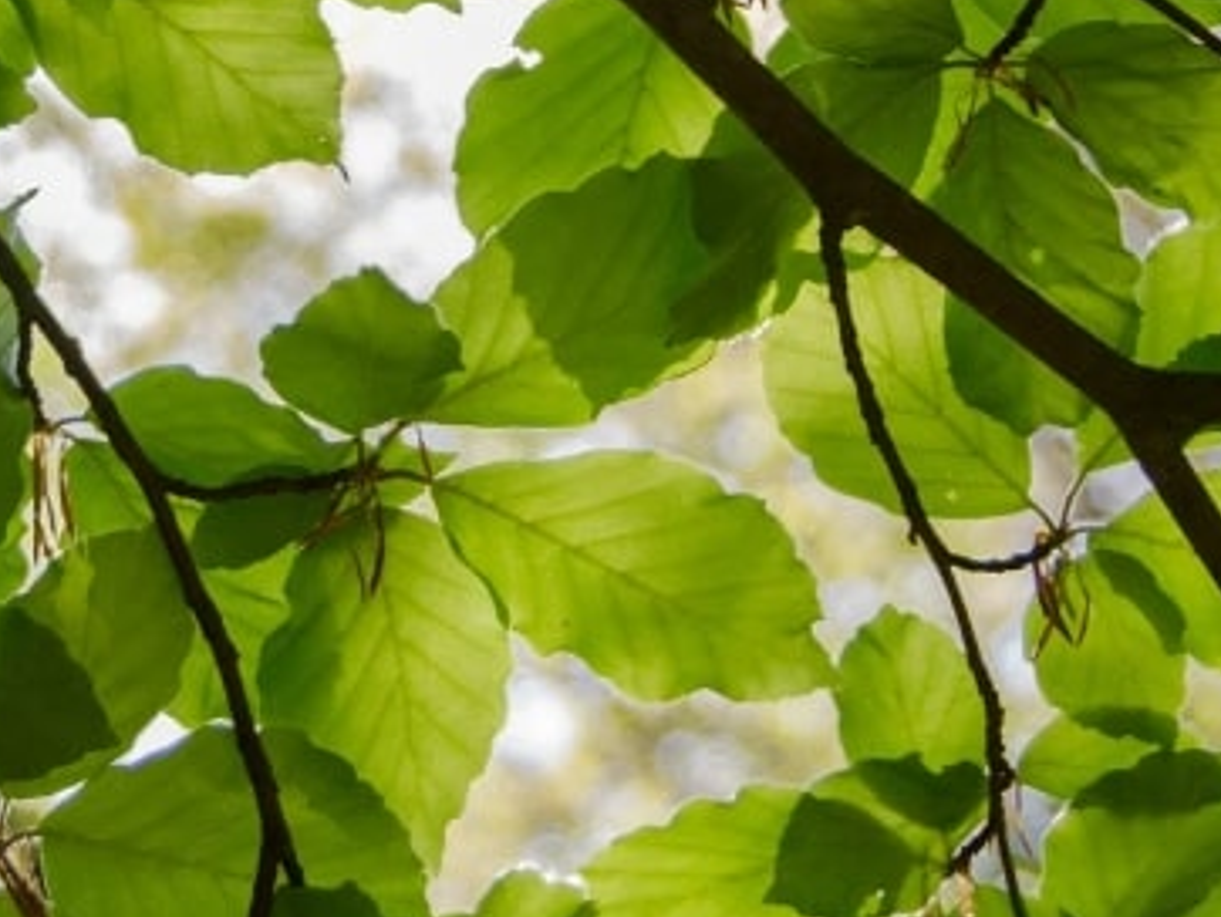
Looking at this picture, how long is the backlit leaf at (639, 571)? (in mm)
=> 70 millimeters
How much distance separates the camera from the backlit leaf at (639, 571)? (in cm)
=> 52.2 centimeters
